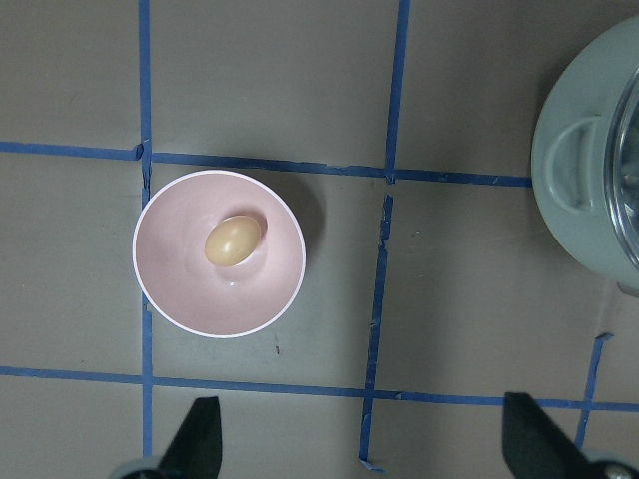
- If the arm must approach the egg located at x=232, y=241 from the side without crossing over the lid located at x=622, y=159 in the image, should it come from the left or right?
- Left
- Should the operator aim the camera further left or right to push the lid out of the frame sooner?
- Left
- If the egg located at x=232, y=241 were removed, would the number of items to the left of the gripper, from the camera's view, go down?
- Yes
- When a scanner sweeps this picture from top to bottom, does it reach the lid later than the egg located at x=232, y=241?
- No
